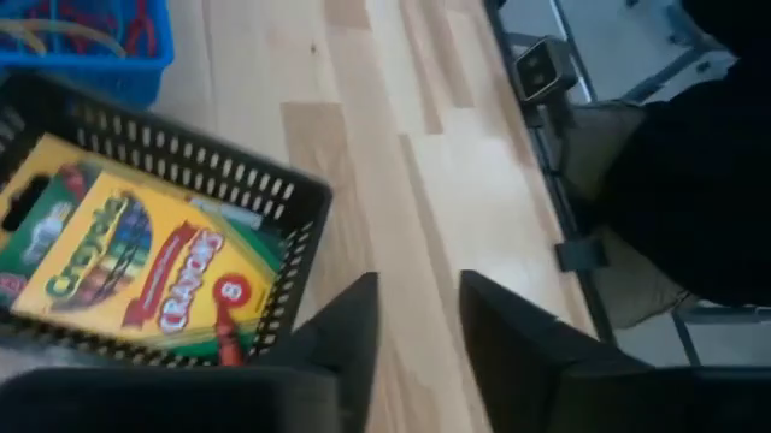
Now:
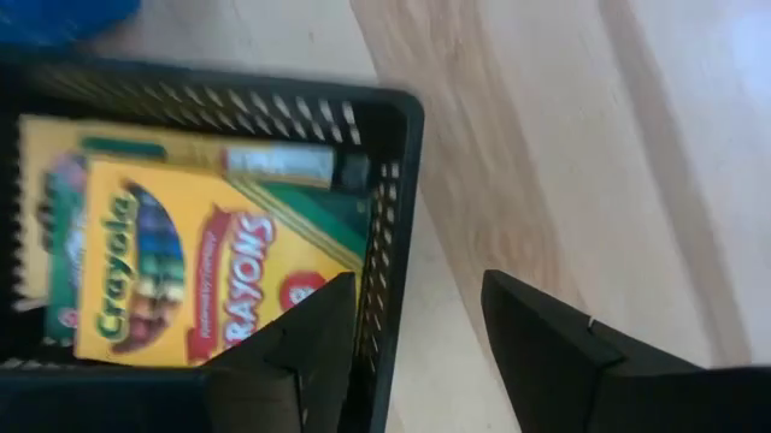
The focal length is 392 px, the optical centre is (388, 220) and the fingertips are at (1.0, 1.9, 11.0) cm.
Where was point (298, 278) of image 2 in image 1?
[230, 277]
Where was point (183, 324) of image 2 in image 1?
[130, 296]
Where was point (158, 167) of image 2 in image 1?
[153, 189]
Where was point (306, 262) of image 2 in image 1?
[238, 268]
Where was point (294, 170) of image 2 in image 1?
[238, 217]
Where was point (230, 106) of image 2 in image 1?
[217, 170]
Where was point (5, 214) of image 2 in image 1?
out of view
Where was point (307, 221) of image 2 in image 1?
[247, 244]
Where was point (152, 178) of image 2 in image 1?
[146, 195]
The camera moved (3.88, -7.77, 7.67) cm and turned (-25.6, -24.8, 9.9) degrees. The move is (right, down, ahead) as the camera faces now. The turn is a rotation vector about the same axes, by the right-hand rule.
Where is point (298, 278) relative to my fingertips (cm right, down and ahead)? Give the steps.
Match in image 1: (230, 277)
Lens distortion: small
Corrected for the turn = (230, 277) rotated by (25.6, 24.8, -9.9) degrees = (404, 109)
Parallax in y = 109 - 278 = -169 px
Pixels from centre = 109 - 220 = -111 px
Depth = (focal length * move down - pixels from centre * move ahead) / parallax = (392 * (-7.77) - (-111) * 7.67) / (-169) = (-3045.84 - (-851.37)) / (-169) = -2194.47 / (-169) = 13.0 cm
Right of the camera = (x - centre x) * depth / focal length = (298 - 388) * 13.0 / 392 = -3.0 cm
Down from the camera = (y - centre y) * depth / focal length = (278 - 220) * 13.0 / 392 = 1.9 cm
Offset = (right, down, depth) - fingertips = (-3.0, 1.9, 13.0) - (1.0, 1.9, 11.0) = (-4.0, 0.0, 2.0) cm
Is that point where the fingertips would close? no
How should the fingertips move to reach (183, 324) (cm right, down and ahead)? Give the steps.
Match in image 1: (130, 296)
Lens distortion: small
Corrected for the turn = (130, 296) rotated by (25.6, 24.8, -9.9) degrees = (330, 142)
Parallax in y = 142 - 324 = -182 px
Pixels from centre = 142 - 220 = -78 px
Depth = (focal length * move down - pixels from centre * move ahead) / parallax = (392 * (-7.77) - (-78) * 7.67) / (-182) = (-3045.84 - (-598.26)) / (-182) = -2447.58 / (-182) = 13.4 cm
Right of the camera = (x - centre x) * depth / focal length = (183 - 388) * 13.4 / 392 = -7.0 cm
Down from the camera = (y - centre y) * depth / focal length = (324 - 220) * 13.4 / 392 = 3.6 cm
Offset = (right, down, depth) - fingertips = (-7.0, 3.6, 13.4) - (1.0, 1.9, 11.0) = (-8.0, 1.7, 2.4) cm
Is that point where the fingertips would close? no
